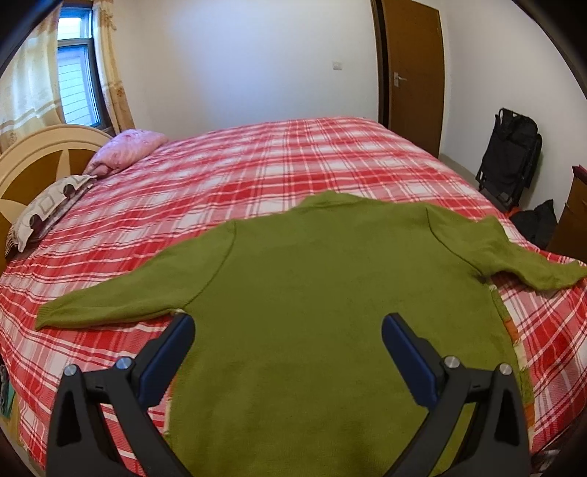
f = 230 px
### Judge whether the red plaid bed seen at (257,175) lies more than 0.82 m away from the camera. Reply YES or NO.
NO

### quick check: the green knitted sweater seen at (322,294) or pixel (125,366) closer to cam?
pixel (125,366)

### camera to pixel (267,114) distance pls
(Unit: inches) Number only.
77.9

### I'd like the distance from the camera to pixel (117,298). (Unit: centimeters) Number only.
27.5

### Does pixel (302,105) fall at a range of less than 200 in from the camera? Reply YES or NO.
YES

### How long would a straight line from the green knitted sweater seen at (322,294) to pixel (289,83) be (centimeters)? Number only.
228.6

